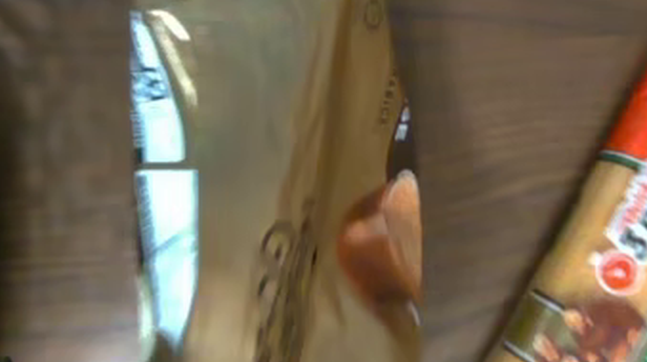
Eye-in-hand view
Please tell me the depth of pixel column 58, row 12 as seen from the camera. Measure in cm. Reply in plain English.
Estimated at 32.4 cm.
How far does pixel column 575, row 193 lie from the point of view of this shot (cm)? Reply in plain English.
Its depth is about 31.3 cm.
Measure the straight-line distance from pixel column 424, row 42 to pixel column 575, row 193. Measure in cm. Reply in plain English.
About 10.9 cm.
Pixel column 634, row 92 to pixel column 605, row 164, how far (cm)? Reply in plain English.
Around 4.1 cm.
What is the true 3D distance from pixel column 58, row 12 to pixel column 8, row 159 (cm)? Reply in plain English.
About 8.0 cm.
Tell me the distance from the camera to pixel column 424, row 42. Measure in cm. Reply in plain English.
About 31.7 cm.
